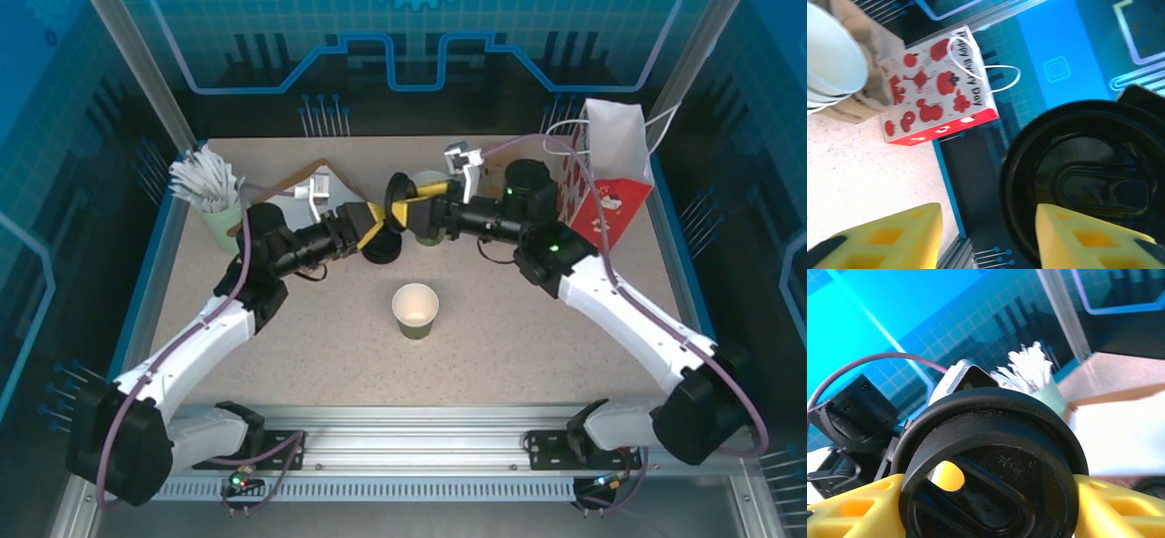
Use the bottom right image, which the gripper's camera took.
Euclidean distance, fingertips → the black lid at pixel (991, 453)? The gap is 2.0 centimeters.
